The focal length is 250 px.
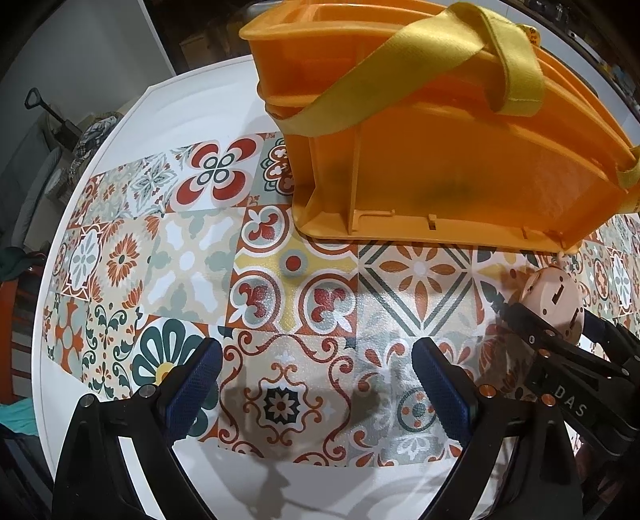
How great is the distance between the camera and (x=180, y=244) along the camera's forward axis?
19.1 cm

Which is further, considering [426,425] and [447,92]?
[426,425]

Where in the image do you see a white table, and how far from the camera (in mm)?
[190, 99], 298 mm

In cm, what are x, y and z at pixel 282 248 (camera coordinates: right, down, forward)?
(-2.8, -0.8, 18.1)

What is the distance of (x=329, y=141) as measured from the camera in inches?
4.14

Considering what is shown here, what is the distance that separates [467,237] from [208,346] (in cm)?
17.9

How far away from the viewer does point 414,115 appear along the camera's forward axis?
0.076 meters

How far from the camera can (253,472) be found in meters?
0.120

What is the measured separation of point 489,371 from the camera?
13.5cm

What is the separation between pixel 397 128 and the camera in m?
0.085

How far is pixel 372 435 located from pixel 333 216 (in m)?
0.152

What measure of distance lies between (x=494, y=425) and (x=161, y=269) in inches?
9.35

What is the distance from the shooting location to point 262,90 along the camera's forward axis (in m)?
0.074

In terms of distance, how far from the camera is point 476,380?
5.28 inches

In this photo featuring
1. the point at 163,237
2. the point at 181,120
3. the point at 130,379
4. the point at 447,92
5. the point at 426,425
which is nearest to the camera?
the point at 447,92

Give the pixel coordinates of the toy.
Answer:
(554, 296)

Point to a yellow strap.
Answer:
(472, 51)

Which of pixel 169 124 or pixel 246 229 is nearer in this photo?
pixel 246 229

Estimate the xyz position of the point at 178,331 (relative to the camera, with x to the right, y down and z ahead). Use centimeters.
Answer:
(-10.9, 5.4, 16.2)

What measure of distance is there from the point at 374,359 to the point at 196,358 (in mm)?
108
